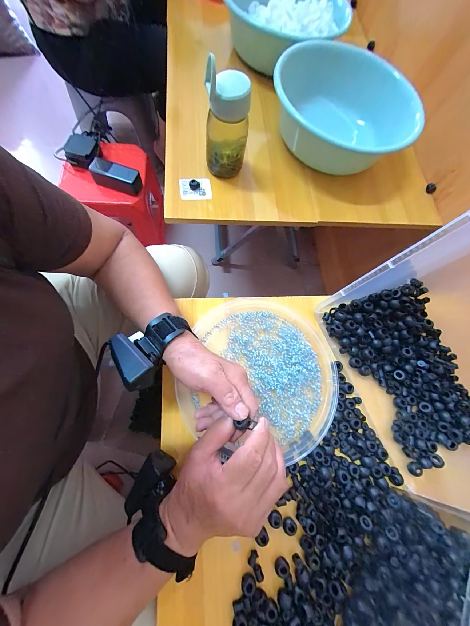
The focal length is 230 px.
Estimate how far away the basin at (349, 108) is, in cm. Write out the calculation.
Edges: (279, 110), (424, 110)
True span ≈ 32.6 cm
Span in pixels = 424 − 279 = 145 px
Depth = focal length × true span / span in pixels = 230 × 32.6 / 145 = 51.7 cm
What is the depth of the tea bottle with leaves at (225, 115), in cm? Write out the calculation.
Edges: (213, 54), (213, 175)
True span ≈ 20.8 cm
Span in pixels = 175 − 54 = 121 px
Depth = focal length × true span / span in pixels = 230 × 20.8 / 121 = 39.5 cm
